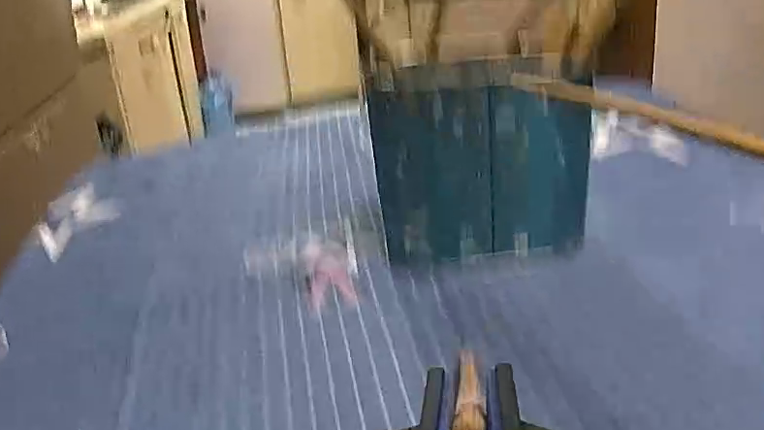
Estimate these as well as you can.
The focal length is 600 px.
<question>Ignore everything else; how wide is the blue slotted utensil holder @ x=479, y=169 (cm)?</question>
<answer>around 14.6cm</answer>
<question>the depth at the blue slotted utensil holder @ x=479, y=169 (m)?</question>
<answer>around 0.378m</answer>
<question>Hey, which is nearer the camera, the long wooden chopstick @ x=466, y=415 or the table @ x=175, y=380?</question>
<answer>the long wooden chopstick</answer>
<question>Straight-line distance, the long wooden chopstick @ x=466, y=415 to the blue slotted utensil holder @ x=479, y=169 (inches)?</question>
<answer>around 11.0in</answer>
